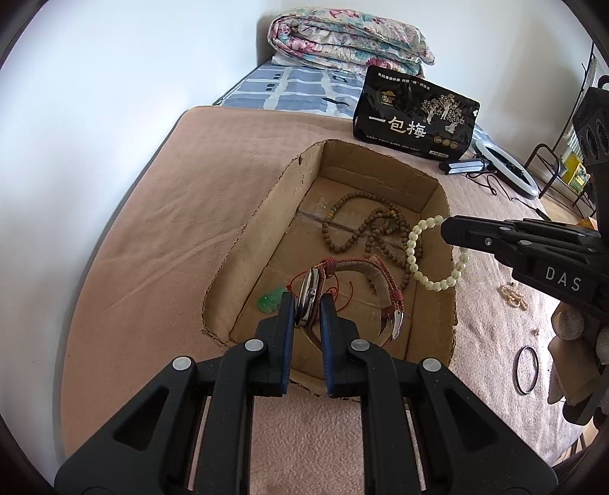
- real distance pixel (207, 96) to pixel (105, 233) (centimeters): 42.5
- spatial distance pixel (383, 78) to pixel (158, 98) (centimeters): 38.7
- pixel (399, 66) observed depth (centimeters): 78.0
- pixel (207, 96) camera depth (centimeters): 47.3
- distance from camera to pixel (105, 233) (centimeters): 23.6
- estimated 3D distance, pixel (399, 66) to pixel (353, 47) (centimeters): 22.5
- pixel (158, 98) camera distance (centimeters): 29.5
